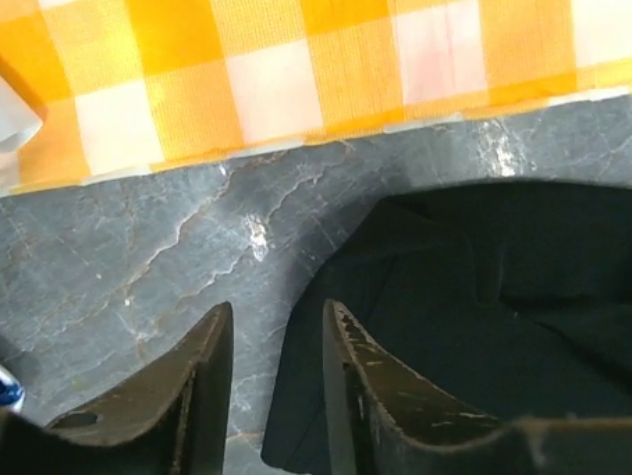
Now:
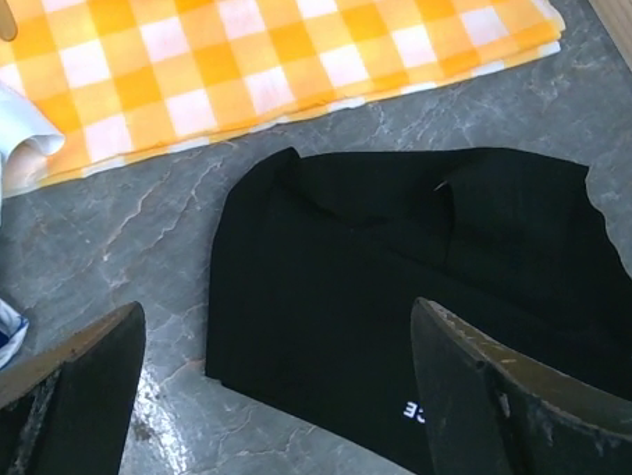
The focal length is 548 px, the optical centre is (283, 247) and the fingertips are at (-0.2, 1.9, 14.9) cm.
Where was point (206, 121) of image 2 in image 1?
[303, 118]
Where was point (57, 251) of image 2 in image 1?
[55, 284]
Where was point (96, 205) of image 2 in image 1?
[108, 225]
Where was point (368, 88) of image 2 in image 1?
out of view
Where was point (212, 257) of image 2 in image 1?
[290, 316]
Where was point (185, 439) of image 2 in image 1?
out of view
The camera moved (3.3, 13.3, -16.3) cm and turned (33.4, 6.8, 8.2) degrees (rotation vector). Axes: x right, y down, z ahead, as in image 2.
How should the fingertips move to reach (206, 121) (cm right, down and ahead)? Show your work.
In image 1: (303, 118)
Lens distortion: small
With the camera's turn undone = (303, 118) rotated by (-33.4, -6.8, -8.2) degrees = (240, 451)
Parallax in y = 451 - 121 = 330 px
Pixels from centre = 451 - 247 = 204 px
Depth = (focal length * move down - pixels from centre * move ahead) / parallax = (548 * 13.3 - 204 * (-16.3)) / 330 = (7288.4 - (-3325.2)) / 330 = 10613.6 / 330 = 32.2 cm
Right of the camera = (x - centre x) * depth / focal length = (206 - 283) * 32.2 / 548 = -4.5 cm
Down from the camera = (y - centre y) * depth / focal length = (121 - 247) * 32.2 / 548 = -7.4 cm
Offset = (right, down, depth) - fingertips = (-4.5, -7.4, 32.2) - (-0.2, 1.9, 14.9) = (-4.3, -9.3, 17.3) cm
Would closing now pinch that exact spot? no
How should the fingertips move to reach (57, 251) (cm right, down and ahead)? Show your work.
In image 1: (55, 284)
Lens distortion: small
With the camera's turn undone = (55, 284) rotated by (-33.4, -6.8, -8.2) degrees = (-69, 738)
Parallax in y = 738 - 251 = 487 px
Pixels from centre = 738 - 247 = 491 px
Depth = (focal length * move down - pixels from centre * move ahead) / parallax = (548 * 13.3 - 491 * (-16.3)) / 487 = (7288.4 - (-8003.3)) / 487 = 15291.7 / 487 = 31.4 cm
Right of the camera = (x - centre x) * depth / focal length = (57 - 283) * 31.4 / 548 = -12.9 cm
Down from the camera = (y - centre y) * depth / focal length = (251 - 247) * 31.4 / 548 = 0.2 cm
Offset = (right, down, depth) - fingertips = (-12.9, 0.2, 31.4) - (-0.2, 1.9, 14.9) = (-12.7, -1.7, 16.5) cm
Would closing now pinch that exact spot? no
